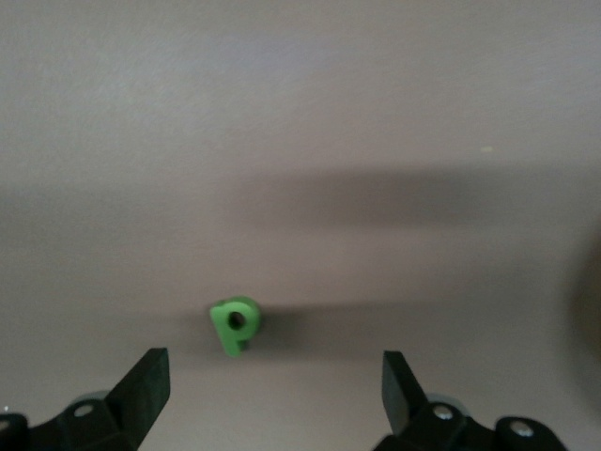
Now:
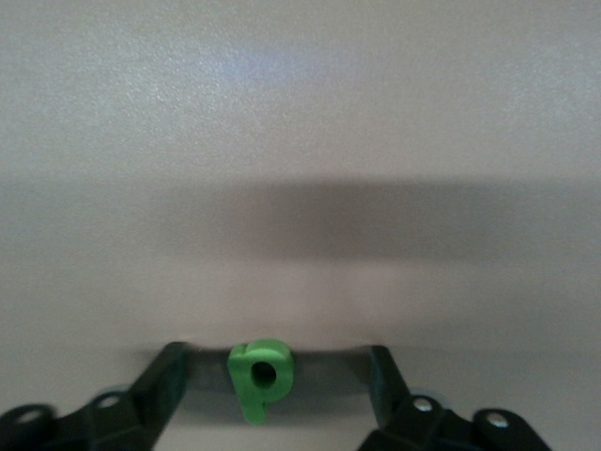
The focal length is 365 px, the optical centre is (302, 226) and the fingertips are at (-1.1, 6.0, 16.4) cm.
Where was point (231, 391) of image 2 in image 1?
[216, 335]
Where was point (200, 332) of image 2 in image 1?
[191, 293]
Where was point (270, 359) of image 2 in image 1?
[242, 309]
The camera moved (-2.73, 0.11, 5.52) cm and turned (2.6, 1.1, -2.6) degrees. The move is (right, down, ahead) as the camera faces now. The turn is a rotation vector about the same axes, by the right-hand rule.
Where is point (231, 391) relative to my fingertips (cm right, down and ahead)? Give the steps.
In image 1: (216, 335)
Lens distortion: small
Without the rotation = (216, 335) rotated by (-2.6, -1.1, 2.6) degrees = (202, 350)
Shift in y = 350 - 391 = -41 px
Pixels from centre = 350 - 226 = 124 px
Depth = (focal length * move down - pixels from centre * move ahead) / shift = (365 * 0.11 - 124 * 5.52) / (-41) = (40.15 - 684.48) / (-41) = -644.33 / (-41) = 15.7 cm
Right of the camera = (x - centre x) * depth / focal length = (231 - 302) * 15.7 / 365 = -3.1 cm
Down from the camera = (y - centre y) * depth / focal length = (391 - 226) * 15.7 / 365 = 7.1 cm
Offset = (right, down, depth) - fingertips = (-3.1, 7.1, 15.7) - (-1.1, 6.0, 16.4) = (-2.0, 1.1, -0.7) cm
Between the fingers? maybe
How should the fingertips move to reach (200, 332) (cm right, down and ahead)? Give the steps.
In image 1: (191, 293)
Lens distortion: small
Without the rotation = (191, 293) rotated by (-2.6, -1.1, 2.6) degrees = (179, 305)
Shift in y = 305 - 332 = -27 px
Pixels from centre = 305 - 226 = 79 px
Depth = (focal length * move down - pixels from centre * move ahead) / shift = (365 * 0.11 - 79 * 5.52) / (-27) = (40.15 - 436.08) / (-27) = -395.93 / (-27) = 14.7 cm
Right of the camera = (x - centre x) * depth / focal length = (200 - 302) * 14.7 / 365 = -4.1 cm
Down from the camera = (y - centre y) * depth / focal length = (332 - 226) * 14.7 / 365 = 4.3 cm
Offset = (right, down, depth) - fingertips = (-4.1, 4.3, 14.7) - (-1.1, 6.0, 16.4) = (-3.0, -1.7, -1.7) cm
Between the fingers? no
